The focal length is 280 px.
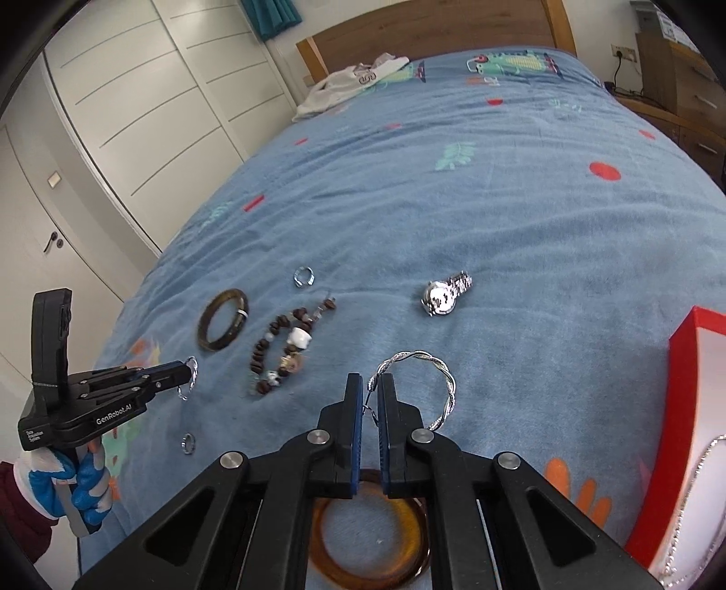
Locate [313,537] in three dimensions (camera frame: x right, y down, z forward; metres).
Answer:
(-0.032, 0.130, 0.118)

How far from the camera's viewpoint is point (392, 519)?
114 millimetres

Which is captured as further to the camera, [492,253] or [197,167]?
[197,167]

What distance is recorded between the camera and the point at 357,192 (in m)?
0.327

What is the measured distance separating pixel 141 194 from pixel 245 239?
100.3 cm

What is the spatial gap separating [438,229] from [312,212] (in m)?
0.173

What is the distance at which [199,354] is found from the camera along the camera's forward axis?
25.9cm

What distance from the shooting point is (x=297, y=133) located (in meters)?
0.837

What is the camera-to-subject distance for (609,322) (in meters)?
0.129

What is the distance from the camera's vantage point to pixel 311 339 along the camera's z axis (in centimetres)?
20.6

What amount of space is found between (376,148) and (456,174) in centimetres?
19.8

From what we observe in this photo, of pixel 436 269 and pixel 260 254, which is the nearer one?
pixel 436 269

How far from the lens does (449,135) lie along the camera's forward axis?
0.372m

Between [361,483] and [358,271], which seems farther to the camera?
[358,271]

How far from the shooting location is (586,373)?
0.120 m

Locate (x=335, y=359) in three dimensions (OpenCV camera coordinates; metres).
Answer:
(-0.023, 0.033, 0.186)

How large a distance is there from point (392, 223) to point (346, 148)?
0.301 m
